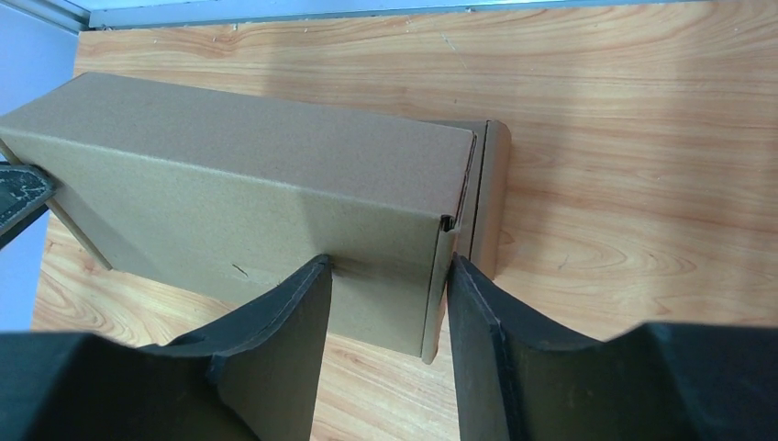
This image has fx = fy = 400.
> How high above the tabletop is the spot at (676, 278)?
0.0 cm
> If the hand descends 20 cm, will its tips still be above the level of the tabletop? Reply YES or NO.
NO
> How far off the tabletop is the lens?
26.2 cm
